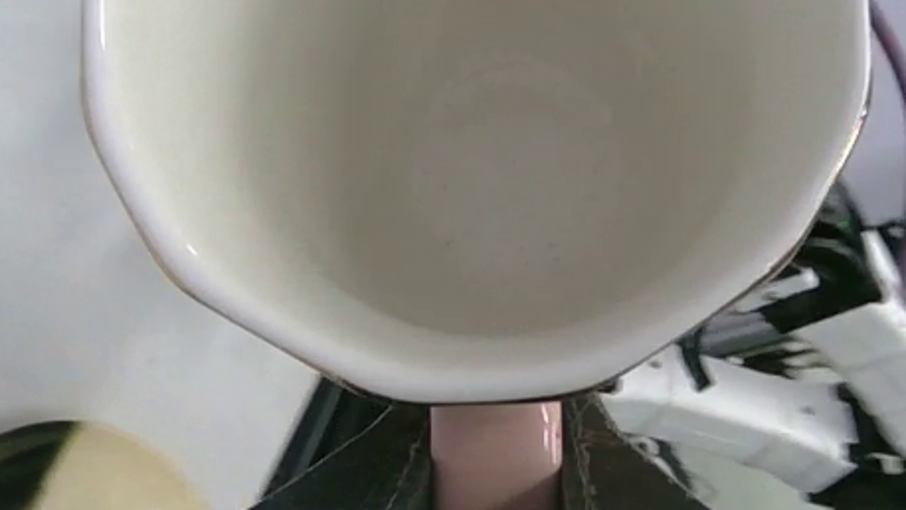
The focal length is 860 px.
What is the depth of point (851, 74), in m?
0.092
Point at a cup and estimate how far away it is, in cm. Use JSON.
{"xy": [477, 18], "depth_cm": 13.1}
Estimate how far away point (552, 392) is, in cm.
8.6
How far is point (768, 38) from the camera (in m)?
0.104
